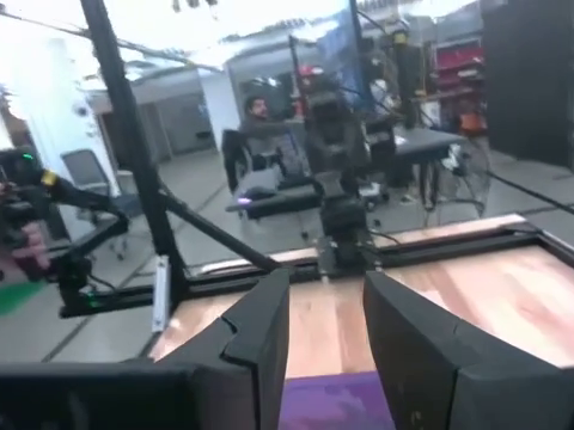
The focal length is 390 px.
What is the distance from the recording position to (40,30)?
3834mm

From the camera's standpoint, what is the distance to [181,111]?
16.664 ft

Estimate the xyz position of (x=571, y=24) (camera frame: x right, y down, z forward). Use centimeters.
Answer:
(254.5, -170.9, 343.1)

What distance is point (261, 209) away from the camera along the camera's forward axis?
4.193ft

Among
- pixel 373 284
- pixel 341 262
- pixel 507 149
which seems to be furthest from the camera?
pixel 507 149

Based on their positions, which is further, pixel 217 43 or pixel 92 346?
pixel 217 43

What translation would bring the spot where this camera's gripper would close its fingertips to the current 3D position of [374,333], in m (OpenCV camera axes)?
(0.010, 0.010, -0.014)

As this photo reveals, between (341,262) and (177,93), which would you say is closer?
(341,262)

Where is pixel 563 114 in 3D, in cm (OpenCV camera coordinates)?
(270.5, -98.7, 373.9)

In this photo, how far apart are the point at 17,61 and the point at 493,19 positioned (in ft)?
16.413

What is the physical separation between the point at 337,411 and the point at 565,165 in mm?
4445

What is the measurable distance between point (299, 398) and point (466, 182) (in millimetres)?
3529

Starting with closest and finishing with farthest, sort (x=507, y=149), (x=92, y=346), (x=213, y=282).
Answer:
(x=213, y=282), (x=92, y=346), (x=507, y=149)

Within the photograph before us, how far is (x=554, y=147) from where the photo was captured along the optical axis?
3.951 m

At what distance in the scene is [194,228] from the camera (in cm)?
77.5

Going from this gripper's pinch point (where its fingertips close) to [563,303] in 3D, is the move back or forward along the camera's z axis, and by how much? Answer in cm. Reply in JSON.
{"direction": "forward", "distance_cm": 44.7}

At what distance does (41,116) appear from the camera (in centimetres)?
385.7

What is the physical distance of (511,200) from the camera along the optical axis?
3.465 m

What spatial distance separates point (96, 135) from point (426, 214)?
12.585ft

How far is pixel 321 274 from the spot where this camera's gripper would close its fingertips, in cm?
67.7

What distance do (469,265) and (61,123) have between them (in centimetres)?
433.4

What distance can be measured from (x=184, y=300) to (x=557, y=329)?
0.662 meters

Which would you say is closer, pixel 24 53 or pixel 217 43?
pixel 24 53

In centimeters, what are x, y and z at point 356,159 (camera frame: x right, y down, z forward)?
(11.0, -8.7, 60.9)

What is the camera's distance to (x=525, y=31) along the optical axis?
3908mm

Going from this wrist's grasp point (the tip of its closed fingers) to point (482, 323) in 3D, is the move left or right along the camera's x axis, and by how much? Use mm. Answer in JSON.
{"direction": "right", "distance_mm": 272}

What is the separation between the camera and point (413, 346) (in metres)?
0.072
